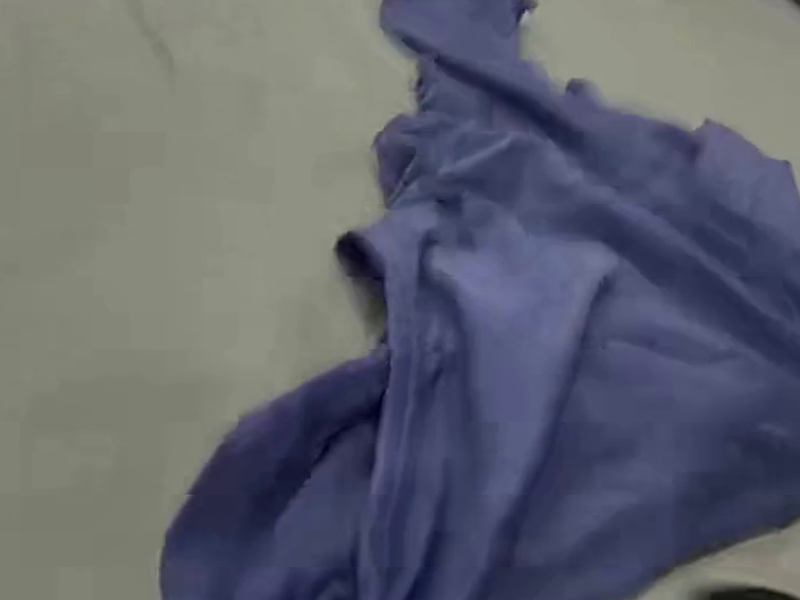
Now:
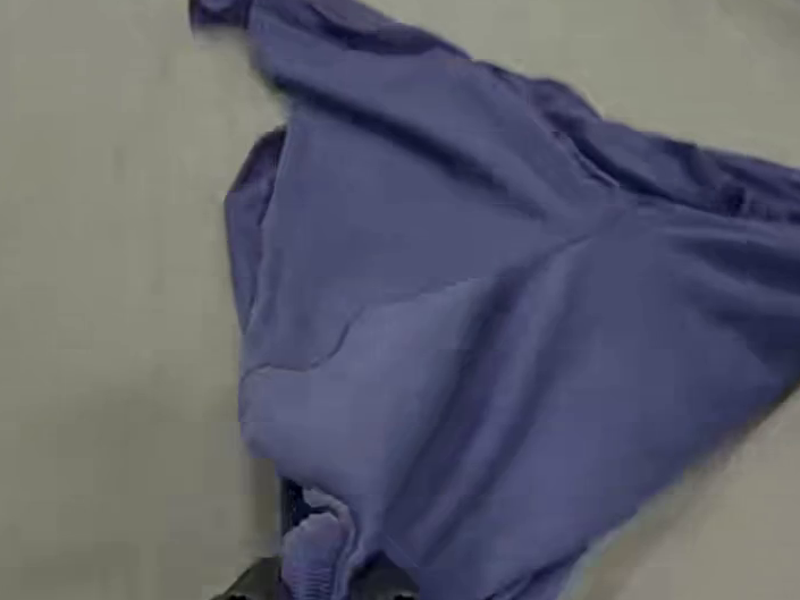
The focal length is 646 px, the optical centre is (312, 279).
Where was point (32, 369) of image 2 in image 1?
out of view
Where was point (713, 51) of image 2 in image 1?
[648, 43]
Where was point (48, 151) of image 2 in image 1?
out of view
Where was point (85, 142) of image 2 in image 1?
out of view
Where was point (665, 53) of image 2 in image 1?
[594, 49]
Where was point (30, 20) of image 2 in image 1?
out of view
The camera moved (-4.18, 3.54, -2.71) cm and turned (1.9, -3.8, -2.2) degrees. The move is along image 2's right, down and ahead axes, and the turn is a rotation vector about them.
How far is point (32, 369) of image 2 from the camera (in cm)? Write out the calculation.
In image 1: out of view, so can't triangulate
Depth ≈ 22.2 cm
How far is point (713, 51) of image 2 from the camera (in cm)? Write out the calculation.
In image 1: (648, 43)
Lens distortion: too large to triangulate
Depth ≈ 53.0 cm
